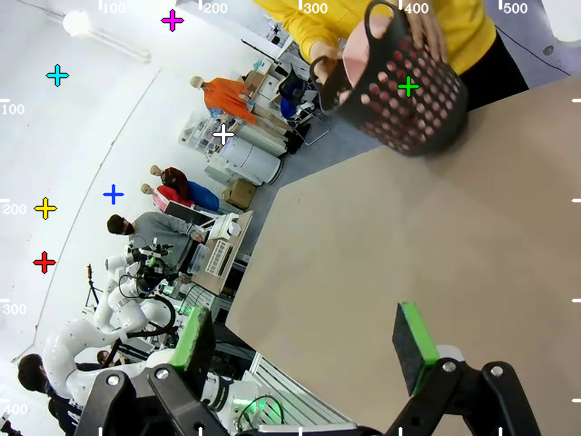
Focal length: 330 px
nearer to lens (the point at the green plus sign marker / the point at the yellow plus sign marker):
The point at the green plus sign marker.
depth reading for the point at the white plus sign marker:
4.63 m.
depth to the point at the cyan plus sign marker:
3.52 m.
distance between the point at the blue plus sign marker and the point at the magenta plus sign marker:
2.53 m.
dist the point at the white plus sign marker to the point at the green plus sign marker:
4.45 m.
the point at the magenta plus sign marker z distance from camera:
3.66 m.
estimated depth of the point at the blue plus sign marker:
4.07 m.
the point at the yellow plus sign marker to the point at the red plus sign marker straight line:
0.74 m.
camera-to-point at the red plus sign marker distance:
3.65 m.
